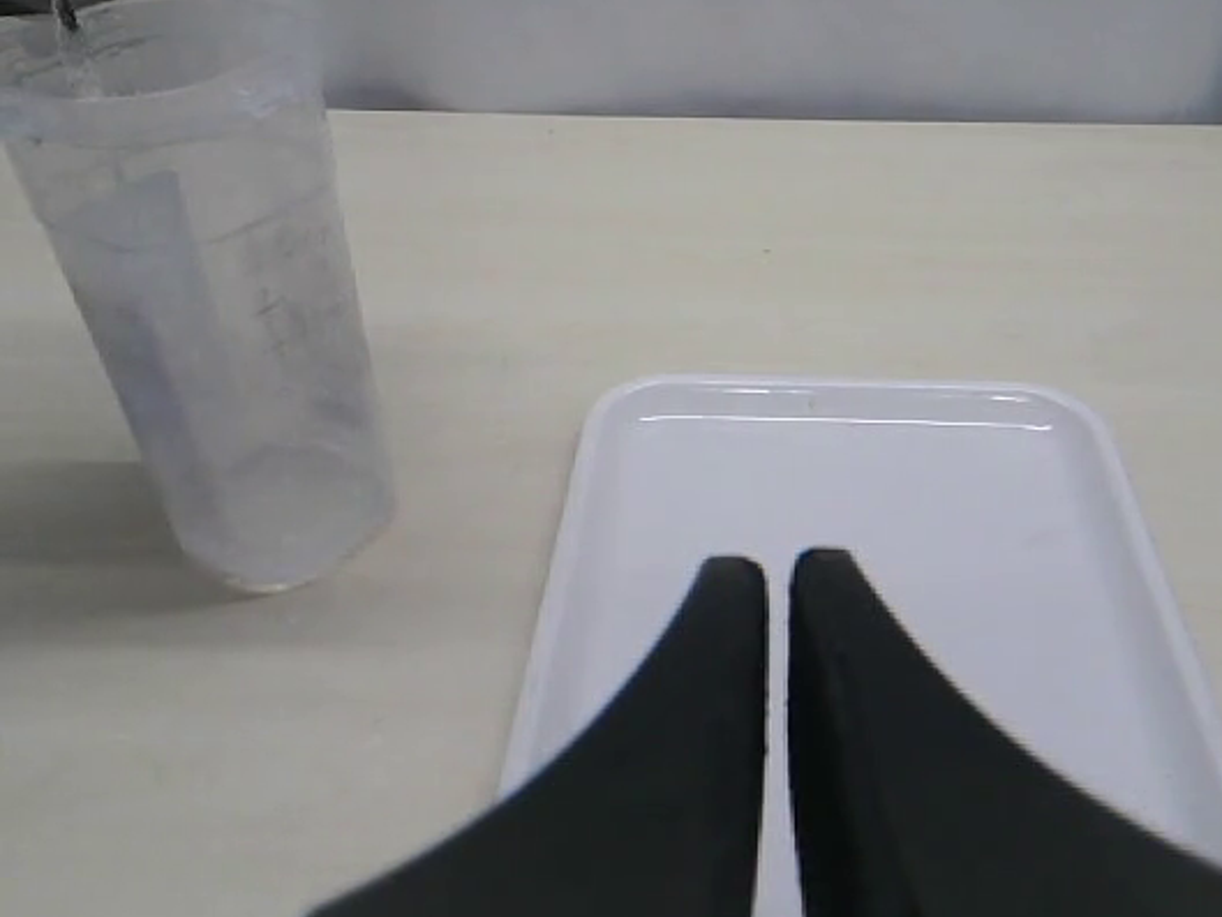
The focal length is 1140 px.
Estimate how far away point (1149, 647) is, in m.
0.352
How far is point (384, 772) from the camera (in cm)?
31.9
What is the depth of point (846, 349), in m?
0.492
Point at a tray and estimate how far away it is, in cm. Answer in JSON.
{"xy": [925, 463], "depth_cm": 42.7}
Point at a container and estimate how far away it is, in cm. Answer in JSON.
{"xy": [220, 299], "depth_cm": 30.7}
